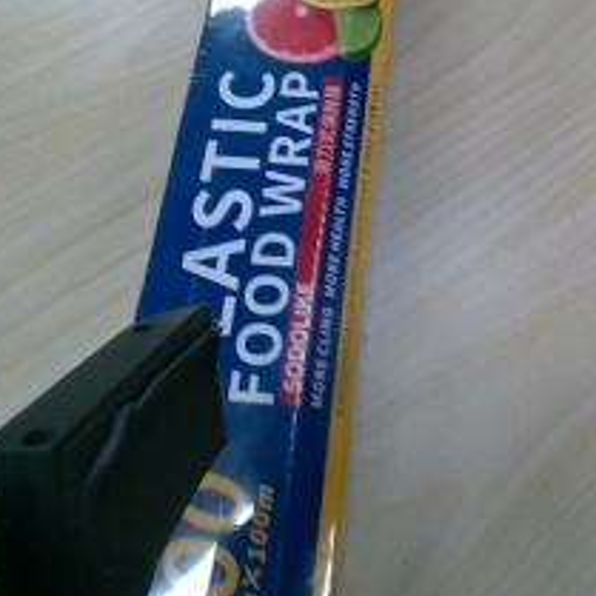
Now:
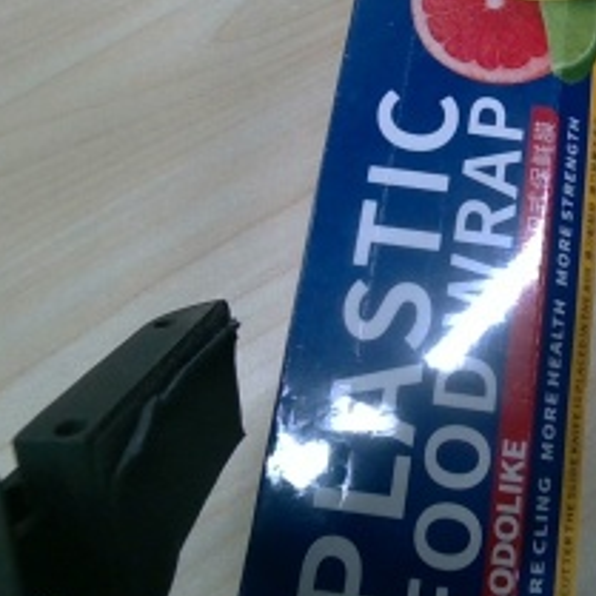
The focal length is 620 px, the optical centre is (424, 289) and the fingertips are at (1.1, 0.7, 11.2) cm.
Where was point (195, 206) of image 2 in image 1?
[112, 182]
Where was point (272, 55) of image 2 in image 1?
[174, 72]
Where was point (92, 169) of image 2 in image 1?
[31, 157]
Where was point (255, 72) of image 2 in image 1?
[158, 83]
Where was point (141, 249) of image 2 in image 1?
[69, 214]
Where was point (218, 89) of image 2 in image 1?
[131, 97]
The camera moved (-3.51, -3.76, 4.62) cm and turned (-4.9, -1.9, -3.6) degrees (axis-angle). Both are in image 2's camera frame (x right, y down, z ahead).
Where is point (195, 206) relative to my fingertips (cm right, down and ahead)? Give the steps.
Same point in image 1: (112, 182)
Lens distortion: small
With the camera's turn undone = (112, 182) rotated by (4.9, 1.9, 3.6) degrees = (140, 110)
Disparity in y = 110 - 206 = -96 px
Pixels from centre = 110 - 289 = -179 px
Depth = (focal length * move down - pixels from centre * move ahead) / disparity = (620 * (-3.76) - (-179) * 4.62) / (-96) = (-2331.2 - (-826.98)) / (-96) = -1504.22 / (-96) = 15.7 cm
Right of the camera = (x - centre x) * depth / focal length = (195 - 424) * 15.7 / 620 = -5.8 cm
Down from the camera = (y - centre y) * depth / focal length = (206 - 289) * 15.7 / 620 = -2.1 cm
Offset = (right, down, depth) - fingertips = (-5.8, -2.1, 15.7) - (1.1, 0.7, 11.2) = (-6.9, -2.8, 4.5) cm
Between the fingers? no
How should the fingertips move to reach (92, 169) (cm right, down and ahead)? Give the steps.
Same point in image 1: (31, 157)
Lens distortion: small
With the camera's turn undone = (31, 157) rotated by (4.9, 1.9, 3.6) degrees = (61, 80)
Disparity in y = 80 - 169 = -89 px
Pixels from centre = 80 - 289 = -209 px
Depth = (focal length * move down - pixels from centre * move ahead) / disparity = (620 * (-3.76) - (-209) * 4.62) / (-89) = (-2331.2 - (-965.58)) / (-89) = -1365.62 / (-89) = 15.3 cm
Right of the camera = (x - centre x) * depth / focal length = (92 - 424) * 15.3 / 620 = -8.2 cm
Down from the camera = (y - centre y) * depth / focal length = (169 - 289) * 15.3 / 620 = -3.0 cm
Offset = (right, down, depth) - fingertips = (-8.2, -3.0, 15.3) - (1.1, 0.7, 11.2) = (-9.3, -3.7, 4.1) cm
Between the fingers? no
